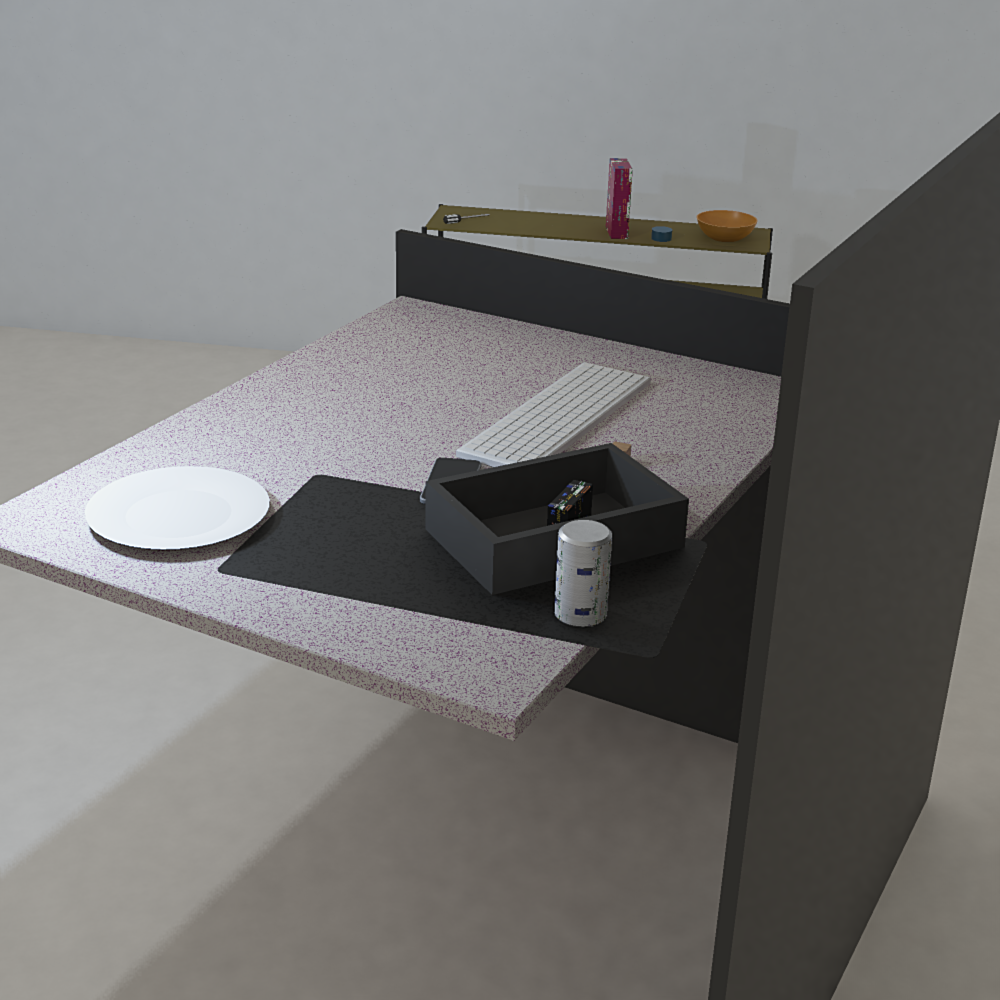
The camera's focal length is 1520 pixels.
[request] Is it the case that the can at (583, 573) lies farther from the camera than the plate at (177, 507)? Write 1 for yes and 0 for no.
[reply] 0
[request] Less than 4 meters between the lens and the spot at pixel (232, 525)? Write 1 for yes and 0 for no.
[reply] 1
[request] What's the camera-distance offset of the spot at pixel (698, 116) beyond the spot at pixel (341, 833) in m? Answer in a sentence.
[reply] The distance from the camera to the spot at pixel (698, 116) exceeds that to the spot at pixel (341, 833) by 1.57 meters.
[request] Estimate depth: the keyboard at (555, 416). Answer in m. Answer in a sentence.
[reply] From where the picture was taken, the keyboard at (555, 416) is about 2.44 meters away.
